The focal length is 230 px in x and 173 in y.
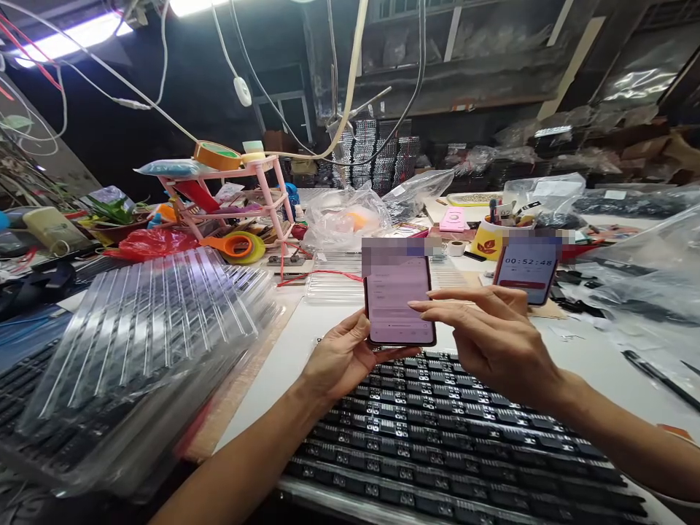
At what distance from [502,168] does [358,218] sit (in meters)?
2.39

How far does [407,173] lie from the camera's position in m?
3.02

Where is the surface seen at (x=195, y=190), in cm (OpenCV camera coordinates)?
(-40.2, -25.0, 54.1)

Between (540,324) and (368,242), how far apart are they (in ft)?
1.20

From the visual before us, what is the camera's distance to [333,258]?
0.60 meters

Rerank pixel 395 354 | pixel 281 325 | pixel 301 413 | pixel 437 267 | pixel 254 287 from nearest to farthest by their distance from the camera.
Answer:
pixel 301 413
pixel 395 354
pixel 254 287
pixel 281 325
pixel 437 267

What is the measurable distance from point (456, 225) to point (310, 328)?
0.62 m

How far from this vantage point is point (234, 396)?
0.31m

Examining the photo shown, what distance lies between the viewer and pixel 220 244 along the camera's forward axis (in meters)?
0.61

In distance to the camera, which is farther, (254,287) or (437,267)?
(437,267)

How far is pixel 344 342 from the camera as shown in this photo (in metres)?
0.25

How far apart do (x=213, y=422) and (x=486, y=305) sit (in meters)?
0.38

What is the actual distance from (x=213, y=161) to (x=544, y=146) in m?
3.18

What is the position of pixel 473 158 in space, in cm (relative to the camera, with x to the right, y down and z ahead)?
(117.3, -133.6, 235.8)

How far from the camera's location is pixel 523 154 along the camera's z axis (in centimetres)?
235.6

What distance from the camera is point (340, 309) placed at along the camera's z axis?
44.8 centimetres

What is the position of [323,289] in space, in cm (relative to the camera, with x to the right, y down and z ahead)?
(-6.0, 7.7, 49.1)

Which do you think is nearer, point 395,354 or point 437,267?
point 395,354

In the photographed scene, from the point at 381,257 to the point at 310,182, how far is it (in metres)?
3.58

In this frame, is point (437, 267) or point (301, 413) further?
point (437, 267)

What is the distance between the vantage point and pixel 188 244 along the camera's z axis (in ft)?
2.13

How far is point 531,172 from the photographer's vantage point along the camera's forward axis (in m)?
2.41

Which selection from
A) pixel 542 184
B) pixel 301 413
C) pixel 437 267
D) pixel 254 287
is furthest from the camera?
pixel 542 184
